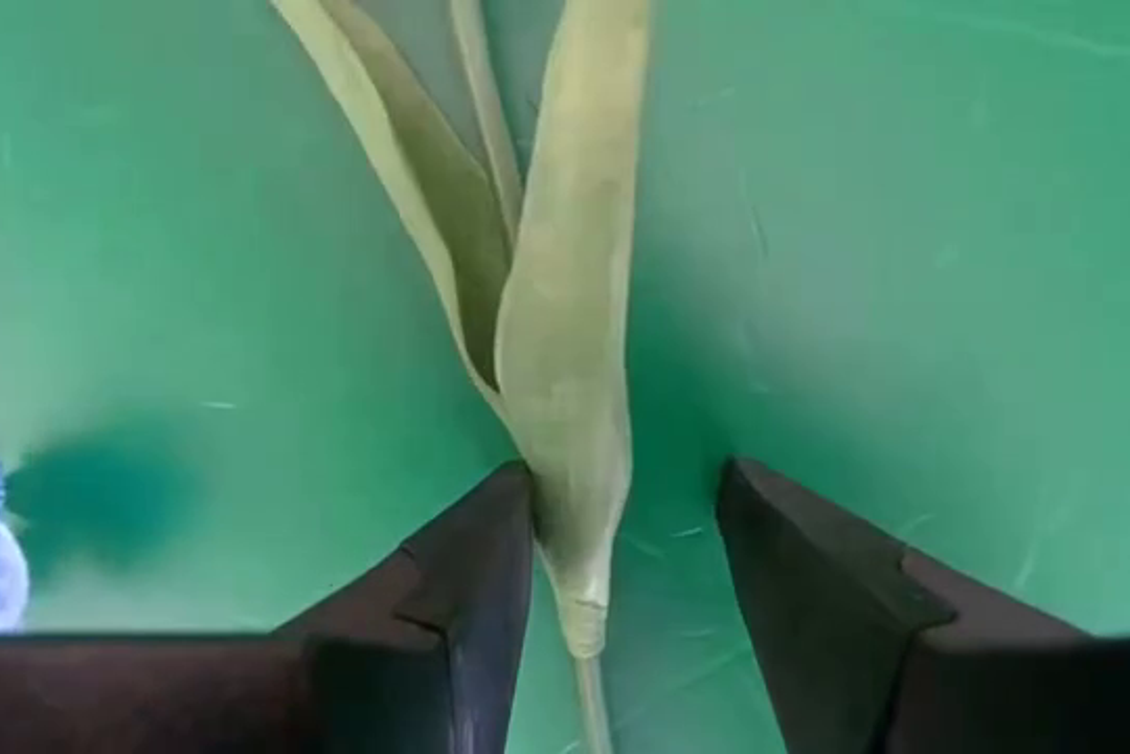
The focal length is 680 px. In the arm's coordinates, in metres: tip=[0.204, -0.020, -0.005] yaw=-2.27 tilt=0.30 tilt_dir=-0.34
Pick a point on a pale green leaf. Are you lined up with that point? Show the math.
Pale green leaf: pixel (566, 503)
Where the gripper would land: (629, 488)
Gap right in the image ≈ -0.009 m
Gap up in the image ≈ -0.001 m
Image right, in the arm's axes = (cos(yaw), sin(yaw)) = (cos(-2.27), sin(-2.27)) = (-0.644, -0.765)
Image up, in the arm's axes = (-sin(yaw), cos(yaw)) = (0.765, -0.644)
Move = gap right · image right + gap up · image up = -0.009 · (-0.644, -0.765) + (-0.001) · (0.765, -0.644) = (0.005, 0.008) m
Target = tip + move = (0.204, -0.020) + (0.005, 0.008) = (0.209, -0.012) m
Length of the move = √(0.005² + 0.008²) = 0.009 m
Lined up (within 0.02 m)? 0.009 < 0.02, so yes
